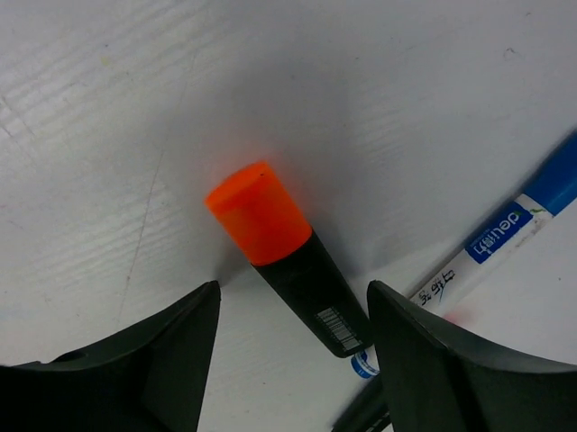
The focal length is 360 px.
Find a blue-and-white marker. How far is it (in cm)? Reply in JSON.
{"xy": [552, 189], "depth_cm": 13.6}
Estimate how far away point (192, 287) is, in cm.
15.4
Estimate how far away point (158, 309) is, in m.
0.16
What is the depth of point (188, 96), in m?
0.12
